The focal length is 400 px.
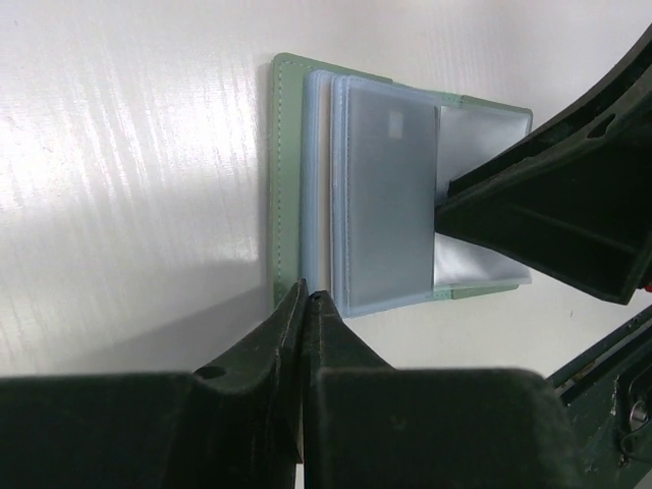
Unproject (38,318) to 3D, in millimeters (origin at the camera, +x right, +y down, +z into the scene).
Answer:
(-90, 21, 122)

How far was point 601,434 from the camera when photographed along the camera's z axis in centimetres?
32.2

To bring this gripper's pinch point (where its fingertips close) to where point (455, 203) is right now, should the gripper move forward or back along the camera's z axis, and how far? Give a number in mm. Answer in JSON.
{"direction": "forward", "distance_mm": 27}

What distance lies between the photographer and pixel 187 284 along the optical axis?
145 millimetres

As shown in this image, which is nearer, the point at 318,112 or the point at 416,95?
the point at 318,112

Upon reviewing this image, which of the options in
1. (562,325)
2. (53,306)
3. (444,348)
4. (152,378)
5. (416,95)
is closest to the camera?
(152,378)

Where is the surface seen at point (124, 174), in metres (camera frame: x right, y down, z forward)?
(-0.067, -0.025, 0.131)

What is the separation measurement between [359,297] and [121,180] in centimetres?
9.9

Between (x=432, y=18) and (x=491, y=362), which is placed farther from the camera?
(x=491, y=362)

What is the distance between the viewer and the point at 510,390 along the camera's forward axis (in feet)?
0.11

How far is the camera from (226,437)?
44mm

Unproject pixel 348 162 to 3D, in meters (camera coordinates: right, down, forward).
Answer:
(0.008, -0.035, 0.159)

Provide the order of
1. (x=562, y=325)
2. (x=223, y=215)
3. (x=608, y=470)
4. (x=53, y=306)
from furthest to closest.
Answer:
1. (x=608, y=470)
2. (x=562, y=325)
3. (x=223, y=215)
4. (x=53, y=306)

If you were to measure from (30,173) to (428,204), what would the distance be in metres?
0.15

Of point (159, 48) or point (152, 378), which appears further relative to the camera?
point (159, 48)

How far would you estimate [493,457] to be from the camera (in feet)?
0.10

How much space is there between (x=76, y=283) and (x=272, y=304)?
0.07m

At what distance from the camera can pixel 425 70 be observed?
0.19 m

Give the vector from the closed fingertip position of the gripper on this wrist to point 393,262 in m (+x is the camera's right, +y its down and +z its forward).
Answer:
(0.035, -0.013, 0.027)

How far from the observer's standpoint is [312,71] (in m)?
0.15

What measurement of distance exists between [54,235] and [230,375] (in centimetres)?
8.8

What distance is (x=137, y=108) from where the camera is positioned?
0.431ft

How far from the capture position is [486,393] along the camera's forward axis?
0.03 metres

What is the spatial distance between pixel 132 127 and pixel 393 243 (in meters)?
0.11

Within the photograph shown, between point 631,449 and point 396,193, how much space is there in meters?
0.35

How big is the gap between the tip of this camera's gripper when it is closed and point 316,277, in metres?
0.01

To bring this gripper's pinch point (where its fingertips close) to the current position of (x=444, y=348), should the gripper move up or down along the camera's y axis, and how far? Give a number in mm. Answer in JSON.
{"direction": "down", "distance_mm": 36}
